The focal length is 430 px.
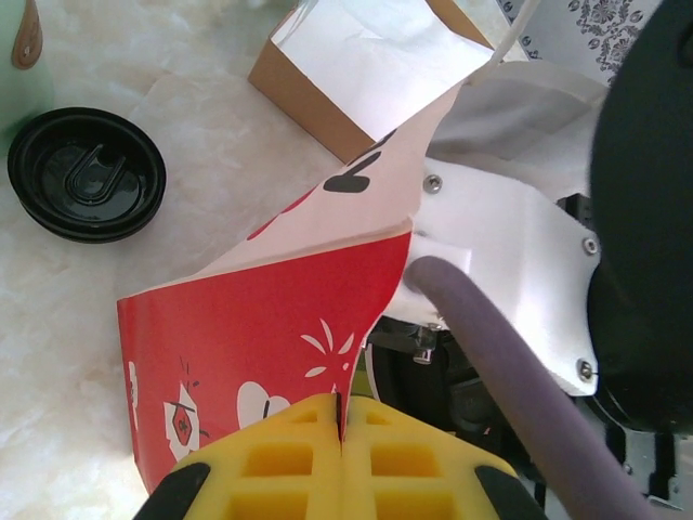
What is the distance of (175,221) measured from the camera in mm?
330

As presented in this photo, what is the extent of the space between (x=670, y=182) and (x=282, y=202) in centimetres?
34.1

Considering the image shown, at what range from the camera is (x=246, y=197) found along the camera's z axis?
1.182 feet

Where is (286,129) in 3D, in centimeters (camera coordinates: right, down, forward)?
(-4.9, -12.3, 39.0)

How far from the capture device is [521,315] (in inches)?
4.44

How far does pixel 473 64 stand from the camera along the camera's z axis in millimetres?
457

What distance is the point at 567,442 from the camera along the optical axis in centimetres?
5.6

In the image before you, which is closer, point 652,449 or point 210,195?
point 652,449

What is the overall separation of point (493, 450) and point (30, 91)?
310 mm

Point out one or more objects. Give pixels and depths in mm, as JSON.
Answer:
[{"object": "bag", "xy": [260, 325], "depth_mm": 121}]

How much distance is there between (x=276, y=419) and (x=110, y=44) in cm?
36.2

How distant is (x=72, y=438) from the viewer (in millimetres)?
274

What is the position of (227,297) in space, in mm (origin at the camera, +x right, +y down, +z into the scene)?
(-35, 11, 135)

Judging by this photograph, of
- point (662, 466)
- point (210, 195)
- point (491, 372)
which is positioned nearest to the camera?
point (491, 372)

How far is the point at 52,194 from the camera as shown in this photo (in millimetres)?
276

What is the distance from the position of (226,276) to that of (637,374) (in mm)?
120

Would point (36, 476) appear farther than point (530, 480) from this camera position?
Yes

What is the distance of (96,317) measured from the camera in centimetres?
29.3
